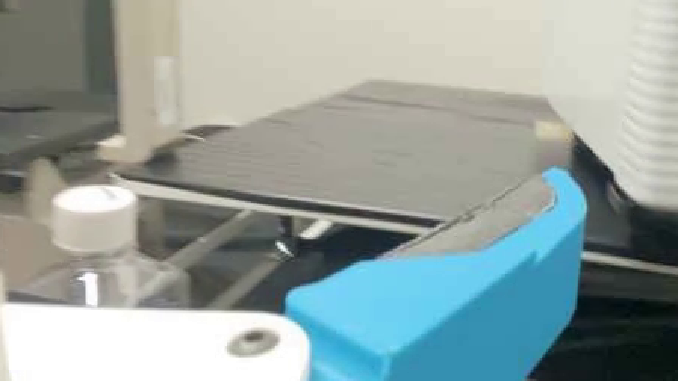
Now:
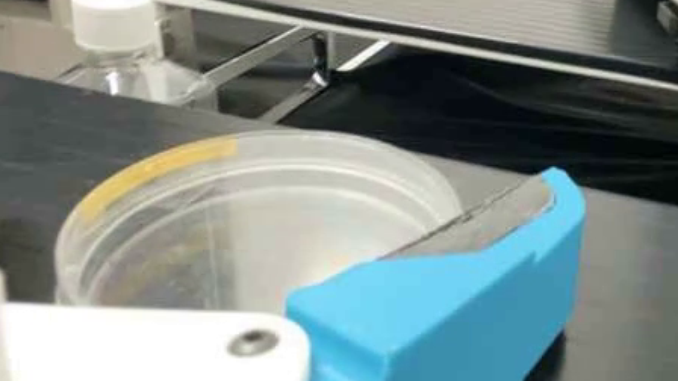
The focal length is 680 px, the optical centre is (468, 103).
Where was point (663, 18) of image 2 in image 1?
[611, 198]
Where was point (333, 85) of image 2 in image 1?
[298, 254]
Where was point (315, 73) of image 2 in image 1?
[279, 242]
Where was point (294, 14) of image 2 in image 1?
[268, 202]
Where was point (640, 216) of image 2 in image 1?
out of view
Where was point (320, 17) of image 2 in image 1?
[293, 204]
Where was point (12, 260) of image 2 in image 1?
out of view
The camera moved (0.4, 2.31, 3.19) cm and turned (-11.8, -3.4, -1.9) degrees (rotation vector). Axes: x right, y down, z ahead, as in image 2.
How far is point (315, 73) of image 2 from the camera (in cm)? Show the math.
Match in image 1: (279, 242)
Lens distortion: small
With the camera's turn undone = (279, 242) rotated by (11.8, 3.4, 1.9) degrees = (323, 94)
Disparity in y = 94 - 73 = 21 px
Pixels from centre = 94 - 103 = -9 px
Depth = (focal length * move down - pixels from centre * move ahead) / disparity = (680 * 2.31 - (-9) * 3.19) / 21 = (1570.8 - (-28.71)) / 21 = 1599.51 / 21 = 76.2 cm
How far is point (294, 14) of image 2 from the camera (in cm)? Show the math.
Match in image 1: (268, 202)
Lens distortion: small
With the camera's turn undone = (268, 202) rotated by (11.8, 3.4, 1.9) degrees = (312, 55)
Disparity in y = 55 - 14 = 41 px
Pixels from centre = 55 - 103 = -48 px
Depth = (focal length * move down - pixels from centre * move ahead) / disparity = (680 * 2.31 - (-48) * 3.19) / 41 = (1570.8 - (-153.12)) / 41 = 1723.92 / 41 = 42.0 cm
